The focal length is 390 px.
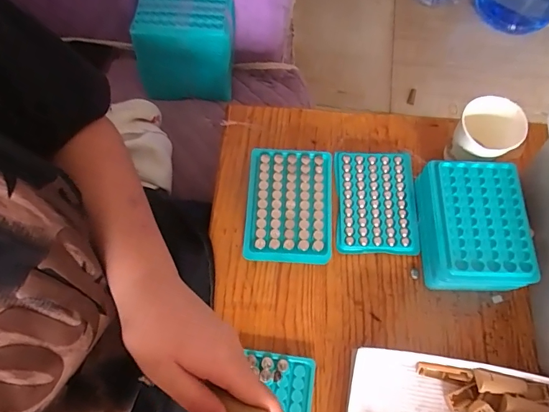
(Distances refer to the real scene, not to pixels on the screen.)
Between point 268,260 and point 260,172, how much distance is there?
0.102m

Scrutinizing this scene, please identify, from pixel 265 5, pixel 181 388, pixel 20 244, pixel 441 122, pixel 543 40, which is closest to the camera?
pixel 20 244

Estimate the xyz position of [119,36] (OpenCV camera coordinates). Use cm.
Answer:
(-25.1, -27.4, 64.6)

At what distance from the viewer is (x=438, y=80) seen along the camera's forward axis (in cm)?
127.3

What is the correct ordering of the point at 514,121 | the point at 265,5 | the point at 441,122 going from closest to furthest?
the point at 514,121 < the point at 441,122 < the point at 265,5

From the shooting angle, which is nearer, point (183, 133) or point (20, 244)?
point (20, 244)

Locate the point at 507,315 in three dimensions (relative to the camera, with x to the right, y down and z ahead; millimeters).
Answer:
(254, 119, 418)

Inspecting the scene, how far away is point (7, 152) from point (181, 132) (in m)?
0.386

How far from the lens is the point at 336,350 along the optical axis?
1.328 feet

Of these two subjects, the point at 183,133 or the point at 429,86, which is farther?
the point at 429,86

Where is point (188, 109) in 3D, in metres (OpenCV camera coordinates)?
(-0.134, -0.149, 0.618)

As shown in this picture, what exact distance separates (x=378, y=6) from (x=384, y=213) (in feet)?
3.543

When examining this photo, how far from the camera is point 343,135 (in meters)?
0.498

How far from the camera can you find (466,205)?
399 millimetres

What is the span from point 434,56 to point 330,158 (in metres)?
0.985

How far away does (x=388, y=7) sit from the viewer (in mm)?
1255

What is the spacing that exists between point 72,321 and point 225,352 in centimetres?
10.0

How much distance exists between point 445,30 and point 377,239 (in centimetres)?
106.5

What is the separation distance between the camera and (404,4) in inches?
48.54

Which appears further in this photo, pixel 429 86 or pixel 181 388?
pixel 429 86

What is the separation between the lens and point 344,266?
44.5 centimetres

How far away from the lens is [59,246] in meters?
0.252

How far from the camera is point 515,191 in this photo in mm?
403
